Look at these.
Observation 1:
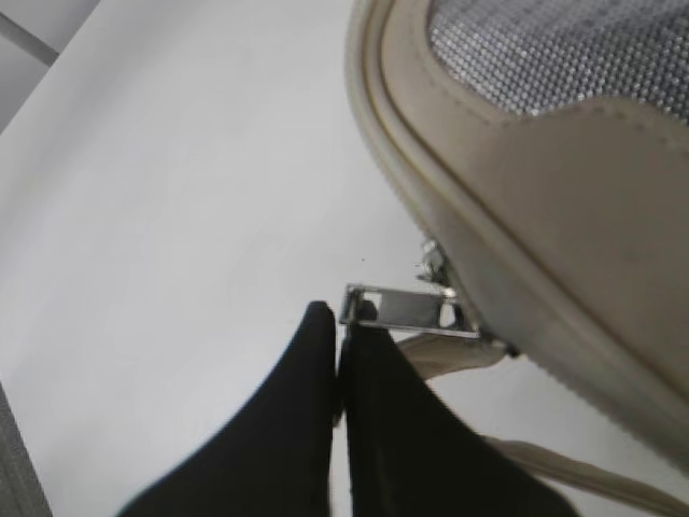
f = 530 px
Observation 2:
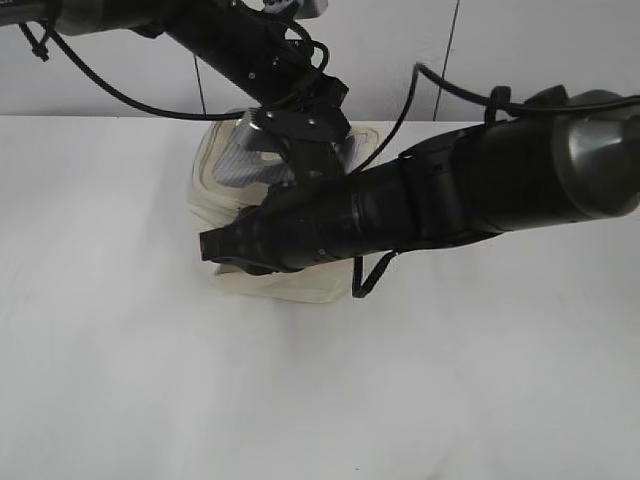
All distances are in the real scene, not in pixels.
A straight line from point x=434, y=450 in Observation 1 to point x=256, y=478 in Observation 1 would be 0.9 inches long.
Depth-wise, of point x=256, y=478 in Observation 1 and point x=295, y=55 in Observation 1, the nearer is point x=256, y=478 in Observation 1.
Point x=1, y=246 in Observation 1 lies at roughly 14.9 inches from the camera.
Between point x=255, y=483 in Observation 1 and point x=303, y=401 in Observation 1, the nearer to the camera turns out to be point x=255, y=483 in Observation 1.
